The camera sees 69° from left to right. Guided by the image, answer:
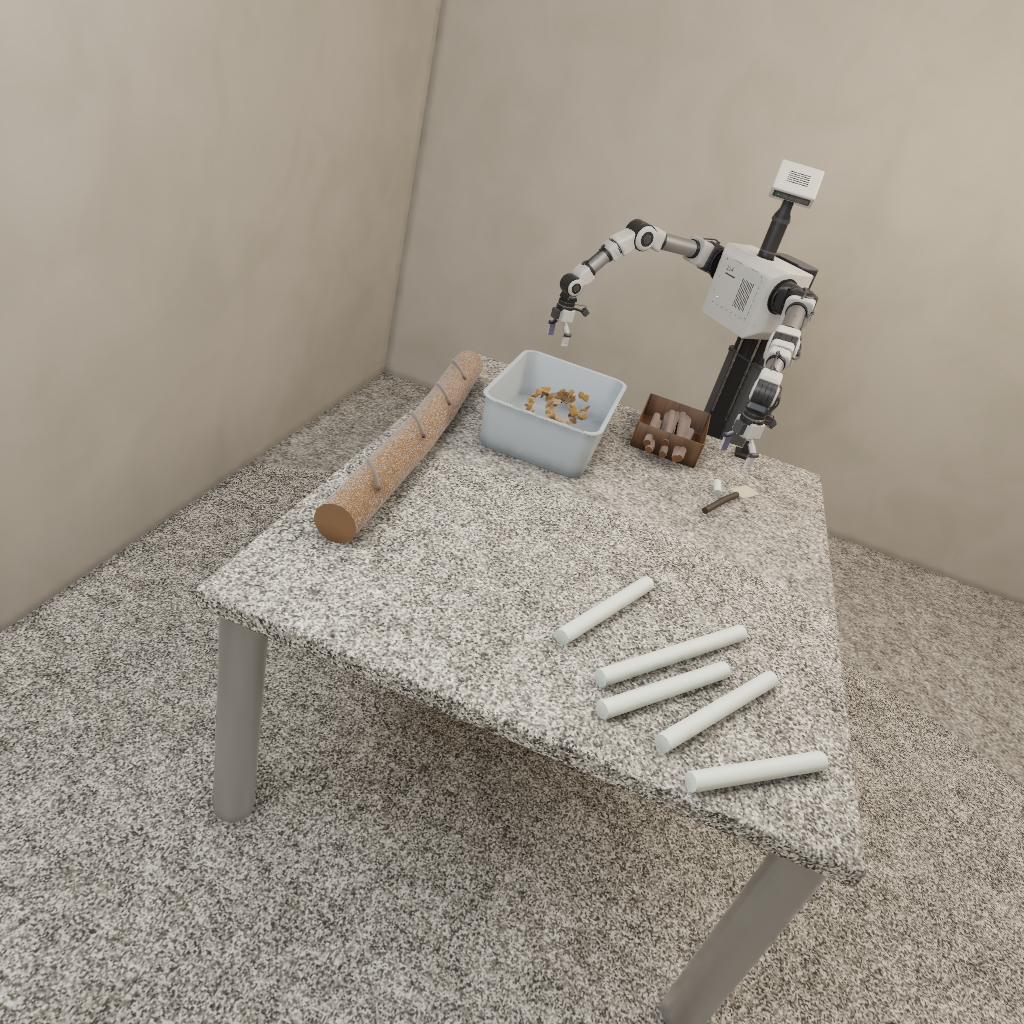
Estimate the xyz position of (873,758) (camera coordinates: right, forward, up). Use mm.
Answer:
(1268, 2610, -865)

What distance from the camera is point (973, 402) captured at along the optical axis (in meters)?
3.43

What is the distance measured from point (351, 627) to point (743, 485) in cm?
143.0

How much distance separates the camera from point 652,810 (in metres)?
2.20

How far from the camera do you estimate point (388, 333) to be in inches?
163.39

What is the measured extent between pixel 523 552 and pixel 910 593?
2679mm

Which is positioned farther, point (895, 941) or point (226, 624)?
point (895, 941)

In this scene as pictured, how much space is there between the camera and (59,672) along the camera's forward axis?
6.925 ft

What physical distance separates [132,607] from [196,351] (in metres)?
0.89

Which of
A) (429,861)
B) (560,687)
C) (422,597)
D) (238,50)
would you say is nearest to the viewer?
(560,687)

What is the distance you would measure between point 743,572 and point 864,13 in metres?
2.44

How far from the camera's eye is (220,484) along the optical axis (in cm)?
302.3

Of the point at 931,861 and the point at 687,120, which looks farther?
the point at 687,120

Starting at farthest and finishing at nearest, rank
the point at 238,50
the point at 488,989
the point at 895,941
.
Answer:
the point at 238,50
the point at 895,941
the point at 488,989

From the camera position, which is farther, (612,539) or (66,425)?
(66,425)

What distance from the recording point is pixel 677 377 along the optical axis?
3.79 m

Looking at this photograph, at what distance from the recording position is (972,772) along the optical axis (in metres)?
2.67

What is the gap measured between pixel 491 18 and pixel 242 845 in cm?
339.5

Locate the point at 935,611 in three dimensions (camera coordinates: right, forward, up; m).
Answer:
(2.014, 3.538, -0.473)

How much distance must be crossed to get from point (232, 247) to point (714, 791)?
7.492ft

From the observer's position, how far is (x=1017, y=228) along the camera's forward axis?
307.7 cm

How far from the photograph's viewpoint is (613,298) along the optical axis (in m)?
3.70

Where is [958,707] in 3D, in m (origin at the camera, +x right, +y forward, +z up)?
(1.780, 2.966, -0.779)
